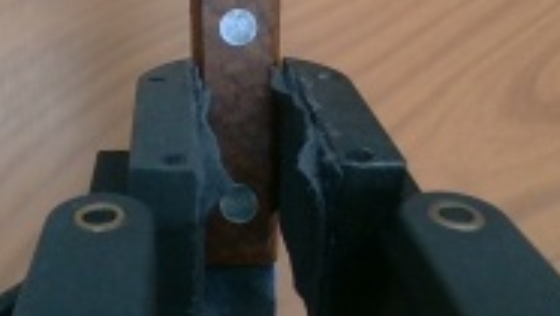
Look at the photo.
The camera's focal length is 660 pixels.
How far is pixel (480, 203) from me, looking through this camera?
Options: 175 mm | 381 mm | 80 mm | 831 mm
80 mm
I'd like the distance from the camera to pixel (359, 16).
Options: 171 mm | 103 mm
171 mm
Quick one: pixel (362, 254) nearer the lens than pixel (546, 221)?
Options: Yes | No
Yes
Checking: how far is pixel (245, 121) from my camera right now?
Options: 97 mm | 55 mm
97 mm
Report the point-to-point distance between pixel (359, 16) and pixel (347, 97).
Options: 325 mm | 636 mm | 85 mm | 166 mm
85 mm
